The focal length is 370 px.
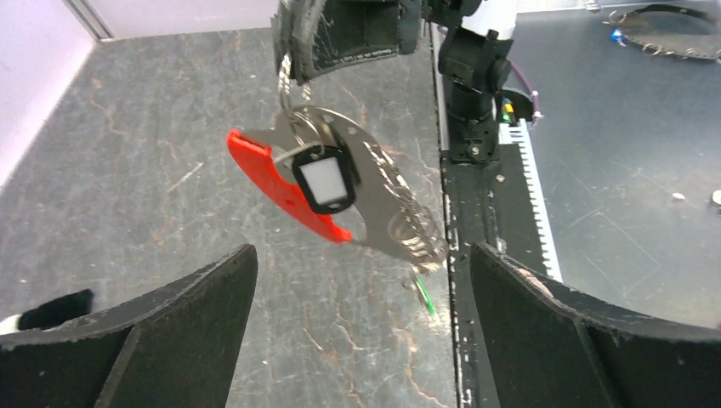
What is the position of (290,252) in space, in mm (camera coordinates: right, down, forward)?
(-100, 63, 484)

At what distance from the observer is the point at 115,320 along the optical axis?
77mm

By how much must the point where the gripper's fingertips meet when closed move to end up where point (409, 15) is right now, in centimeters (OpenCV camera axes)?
(2.2, -10.7, 2.1)

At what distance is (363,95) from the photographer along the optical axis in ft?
2.036

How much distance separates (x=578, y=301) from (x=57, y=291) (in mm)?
621

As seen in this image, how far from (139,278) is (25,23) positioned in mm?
563

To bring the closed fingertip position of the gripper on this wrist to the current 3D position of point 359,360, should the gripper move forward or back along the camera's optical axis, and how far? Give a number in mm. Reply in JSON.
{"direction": "forward", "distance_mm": 260}

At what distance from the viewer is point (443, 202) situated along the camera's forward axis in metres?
0.505

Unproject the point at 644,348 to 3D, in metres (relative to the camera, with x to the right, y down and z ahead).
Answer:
(0.043, 0.022, 0.056)

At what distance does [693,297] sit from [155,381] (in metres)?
0.528

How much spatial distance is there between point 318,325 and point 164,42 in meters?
0.684

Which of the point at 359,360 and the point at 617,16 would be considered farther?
the point at 617,16

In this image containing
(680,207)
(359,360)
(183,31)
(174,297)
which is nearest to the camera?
(174,297)

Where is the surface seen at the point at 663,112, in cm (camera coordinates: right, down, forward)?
(44.1, -13.8, 53.9)

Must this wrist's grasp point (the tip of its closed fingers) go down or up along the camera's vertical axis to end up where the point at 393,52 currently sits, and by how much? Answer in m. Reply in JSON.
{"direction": "up", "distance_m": 0.090}

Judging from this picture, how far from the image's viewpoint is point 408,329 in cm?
42.1

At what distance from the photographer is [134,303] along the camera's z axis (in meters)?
0.089

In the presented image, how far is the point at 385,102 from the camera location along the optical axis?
0.608 metres

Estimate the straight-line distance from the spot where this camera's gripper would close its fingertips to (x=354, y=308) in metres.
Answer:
0.309

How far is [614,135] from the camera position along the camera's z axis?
1.728 ft

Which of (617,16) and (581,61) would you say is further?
(617,16)

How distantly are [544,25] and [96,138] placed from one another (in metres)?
0.821

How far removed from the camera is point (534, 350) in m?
0.092

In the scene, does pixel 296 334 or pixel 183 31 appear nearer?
pixel 296 334

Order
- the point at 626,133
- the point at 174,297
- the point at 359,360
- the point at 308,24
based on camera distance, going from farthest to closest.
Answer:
the point at 626,133 > the point at 359,360 > the point at 308,24 > the point at 174,297

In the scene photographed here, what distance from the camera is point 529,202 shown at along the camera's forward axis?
1.584 ft

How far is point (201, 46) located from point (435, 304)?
67.7 cm
